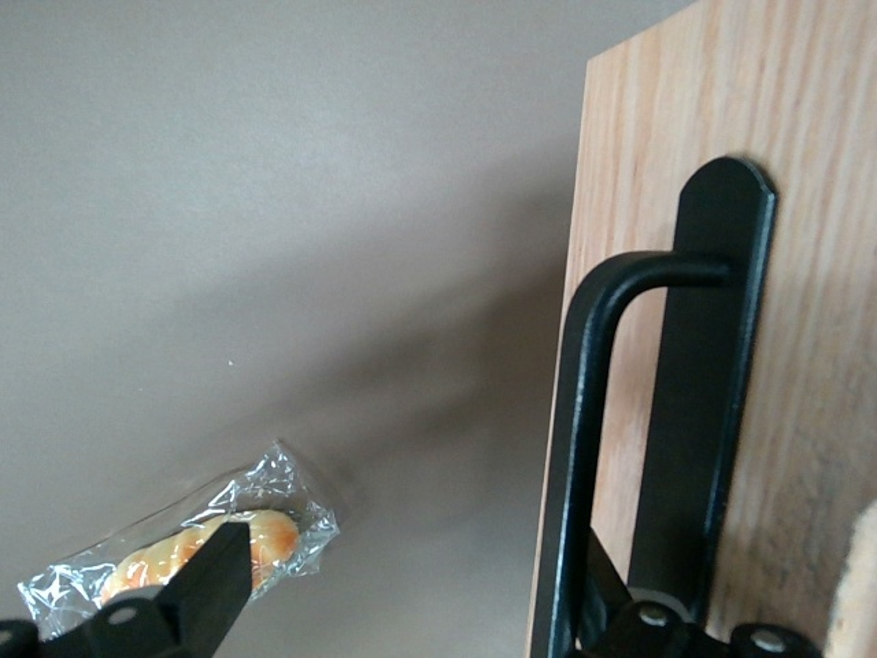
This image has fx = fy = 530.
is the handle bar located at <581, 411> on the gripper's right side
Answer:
Yes
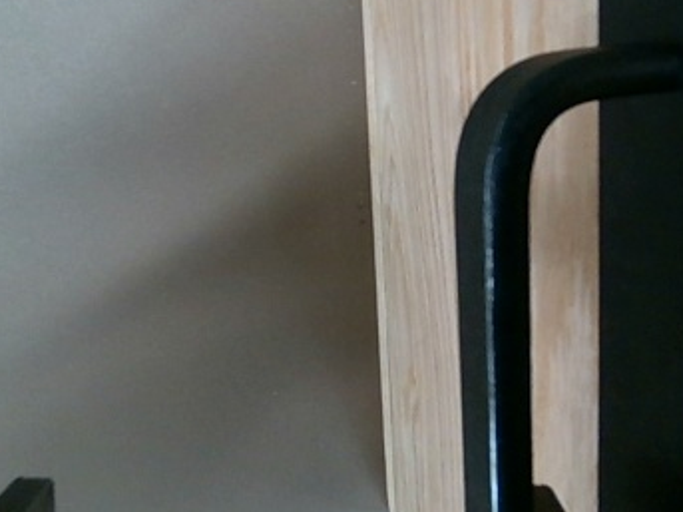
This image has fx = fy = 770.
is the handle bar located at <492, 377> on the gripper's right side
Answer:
Yes
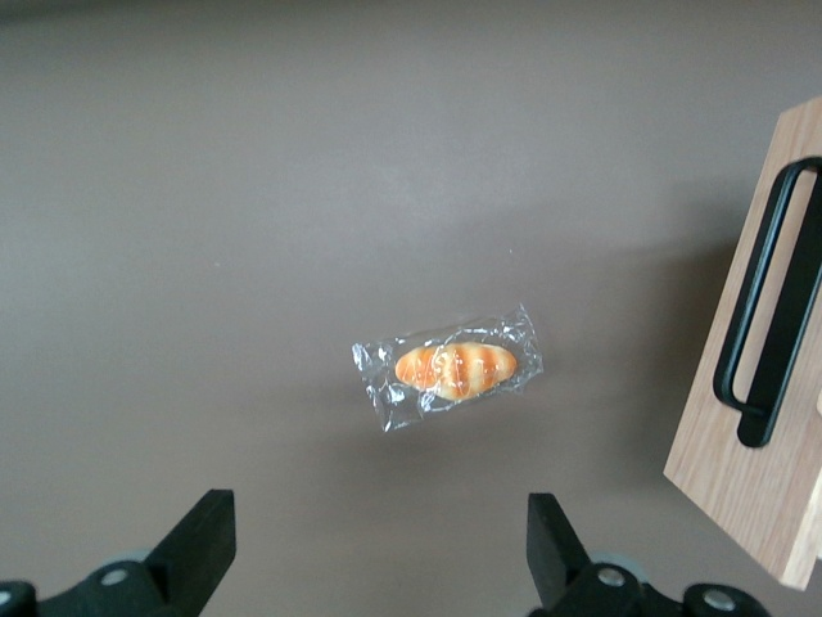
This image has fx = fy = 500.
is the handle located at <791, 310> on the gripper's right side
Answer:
Yes
